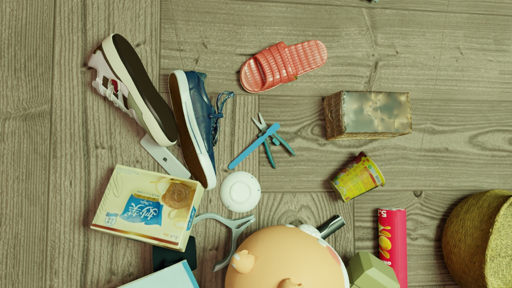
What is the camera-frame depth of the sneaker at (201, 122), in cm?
88.4
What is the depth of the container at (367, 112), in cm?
92.2
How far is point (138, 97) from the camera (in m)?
0.80
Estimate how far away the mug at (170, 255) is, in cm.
83.3
